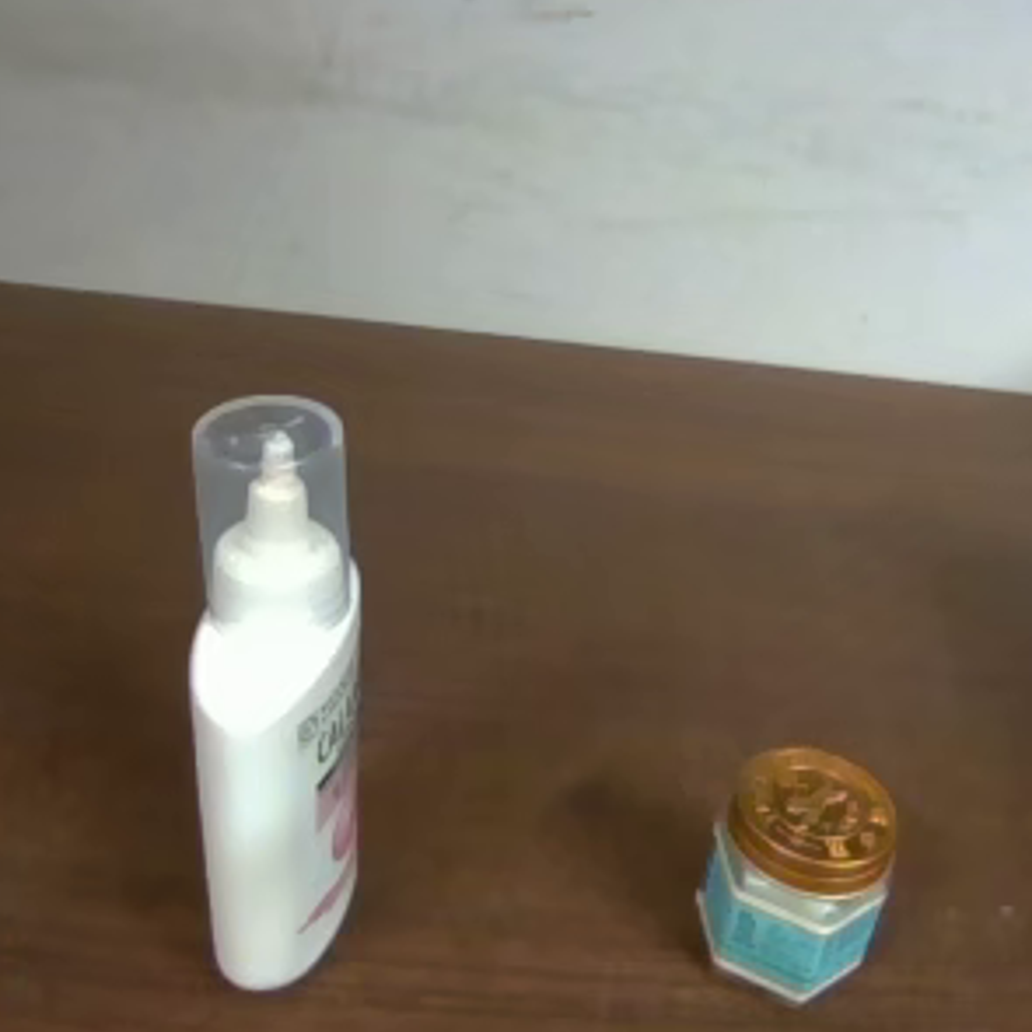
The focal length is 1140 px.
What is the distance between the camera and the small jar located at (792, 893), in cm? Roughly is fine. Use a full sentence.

The estimated depth of the small jar located at (792, 893) from the camera is 27 cm.

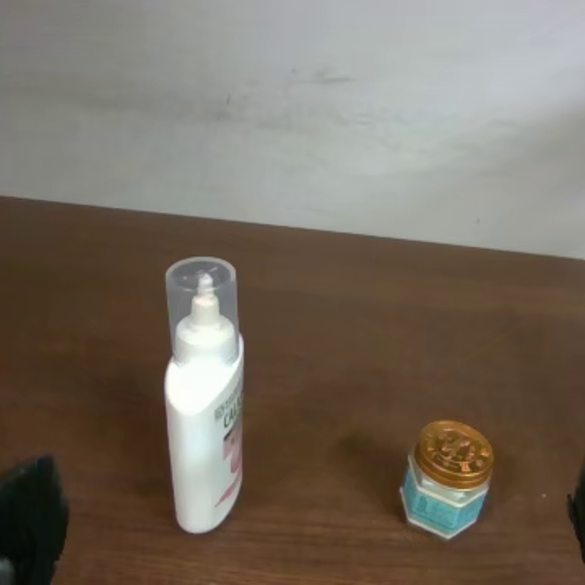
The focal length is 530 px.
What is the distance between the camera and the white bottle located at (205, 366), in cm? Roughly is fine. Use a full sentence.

The estimated depth of the white bottle located at (205, 366) from the camera is 23 cm.

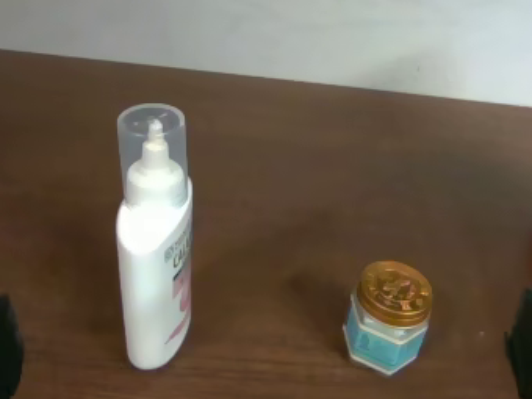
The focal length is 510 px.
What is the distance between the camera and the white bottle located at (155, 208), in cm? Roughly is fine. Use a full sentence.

The estimated depth of the white bottle located at (155, 208) from the camera is 23 cm.

